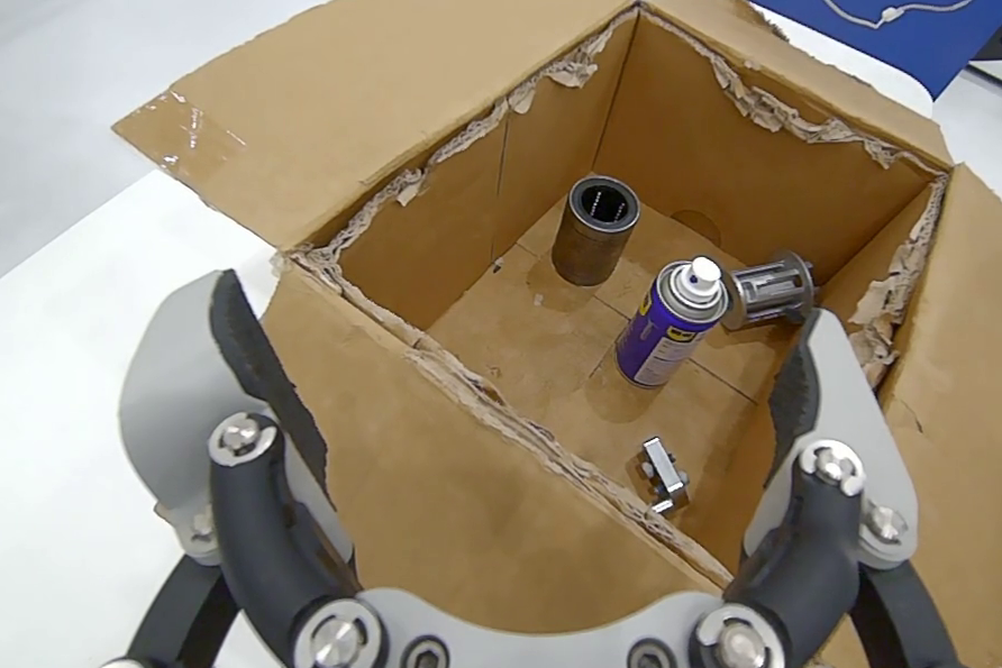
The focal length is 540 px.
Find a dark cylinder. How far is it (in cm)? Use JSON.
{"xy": [595, 227], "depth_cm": 35.8}
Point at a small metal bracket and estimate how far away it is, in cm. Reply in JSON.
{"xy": [667, 474], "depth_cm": 32.4}
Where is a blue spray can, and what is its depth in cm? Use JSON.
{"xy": [667, 327], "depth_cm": 31.6}
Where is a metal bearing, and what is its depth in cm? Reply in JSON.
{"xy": [766, 289], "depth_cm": 38.8}
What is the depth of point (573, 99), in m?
0.361
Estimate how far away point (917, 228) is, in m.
0.295
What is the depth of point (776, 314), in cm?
39.8
